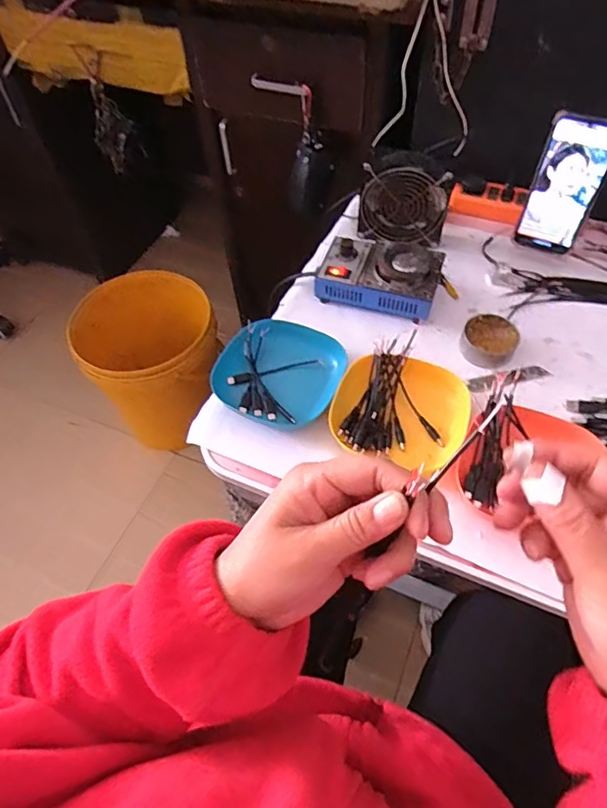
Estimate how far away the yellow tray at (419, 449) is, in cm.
56.8
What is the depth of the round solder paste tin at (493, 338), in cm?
61.9
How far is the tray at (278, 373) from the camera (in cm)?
60.4
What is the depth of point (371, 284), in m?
0.64
